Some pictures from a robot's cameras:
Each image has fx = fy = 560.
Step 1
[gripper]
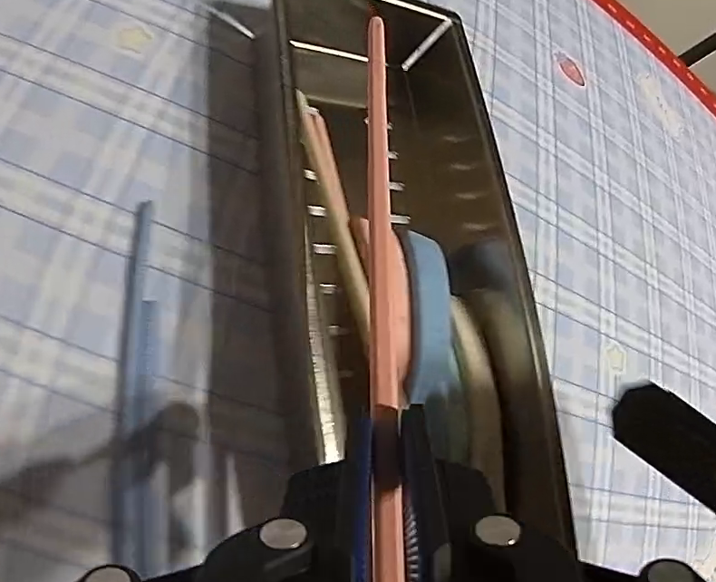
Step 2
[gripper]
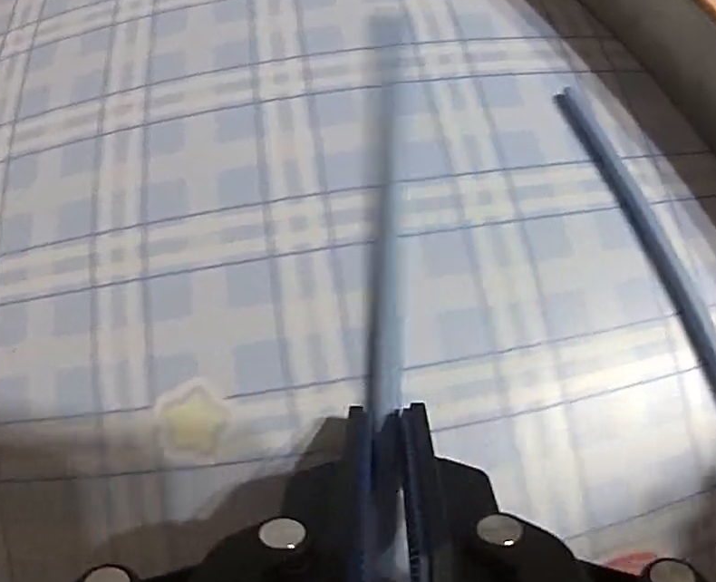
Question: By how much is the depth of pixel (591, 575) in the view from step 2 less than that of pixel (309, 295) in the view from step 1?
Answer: 9.1 centimeters

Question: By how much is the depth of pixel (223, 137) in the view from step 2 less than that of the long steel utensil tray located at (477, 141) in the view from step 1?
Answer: 6.9 centimeters

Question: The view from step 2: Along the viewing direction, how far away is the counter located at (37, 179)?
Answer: about 15.3 centimeters

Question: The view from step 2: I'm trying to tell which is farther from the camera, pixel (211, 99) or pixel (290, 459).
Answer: pixel (211, 99)

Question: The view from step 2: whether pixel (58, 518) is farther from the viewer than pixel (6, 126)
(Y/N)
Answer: N

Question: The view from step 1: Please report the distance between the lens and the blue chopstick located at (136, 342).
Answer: about 17.0 centimeters

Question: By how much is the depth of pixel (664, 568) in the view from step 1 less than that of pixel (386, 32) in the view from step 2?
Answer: 10.3 centimeters

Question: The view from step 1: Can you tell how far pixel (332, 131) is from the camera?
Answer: about 23.6 centimeters

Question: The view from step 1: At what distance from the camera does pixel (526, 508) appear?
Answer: about 19.6 centimeters

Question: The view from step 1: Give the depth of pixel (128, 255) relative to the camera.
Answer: about 17.8 centimeters

